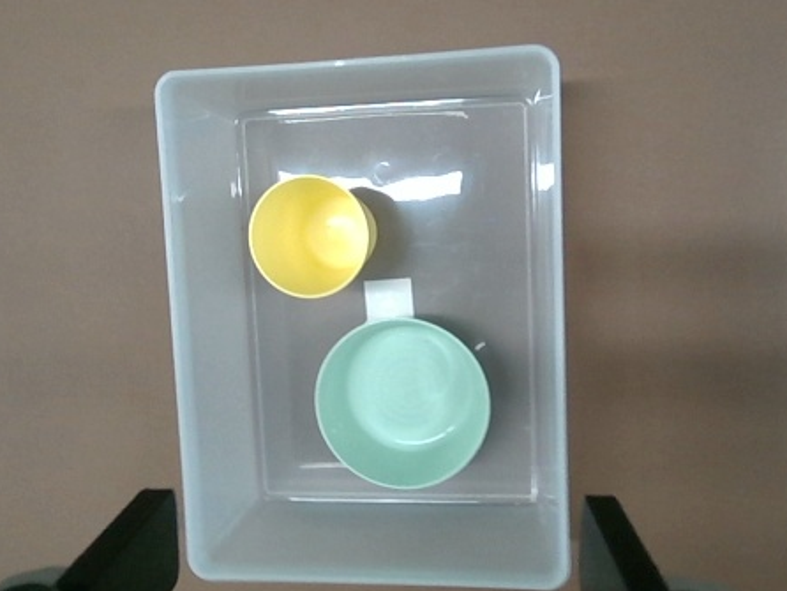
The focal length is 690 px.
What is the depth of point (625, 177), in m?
0.48
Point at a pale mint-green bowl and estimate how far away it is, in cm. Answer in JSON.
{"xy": [401, 387], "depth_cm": 51.3}
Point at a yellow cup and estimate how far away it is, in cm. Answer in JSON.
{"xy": [314, 231], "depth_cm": 50.7}
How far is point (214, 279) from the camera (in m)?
0.47
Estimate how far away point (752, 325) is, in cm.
47.8
